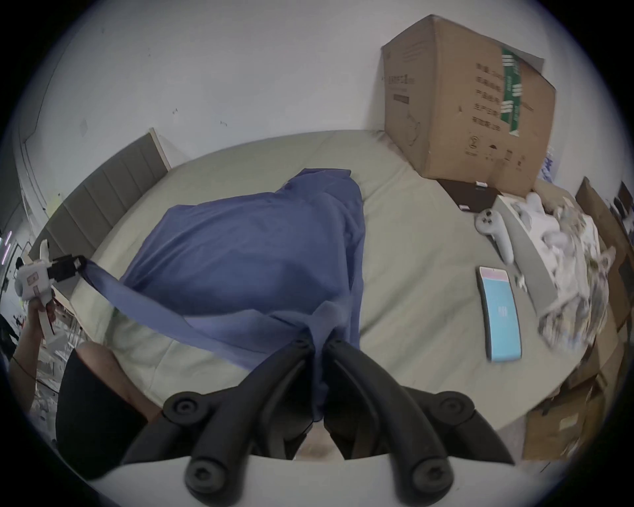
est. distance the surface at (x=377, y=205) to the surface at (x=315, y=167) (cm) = 27.0
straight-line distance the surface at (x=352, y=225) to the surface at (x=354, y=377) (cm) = 28.1
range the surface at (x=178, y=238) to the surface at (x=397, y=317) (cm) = 48.6
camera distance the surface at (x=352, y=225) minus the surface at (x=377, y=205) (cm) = -7.2
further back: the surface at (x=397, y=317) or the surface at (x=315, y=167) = surface at (x=315, y=167)
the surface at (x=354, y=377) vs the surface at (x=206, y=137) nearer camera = surface at (x=354, y=377)
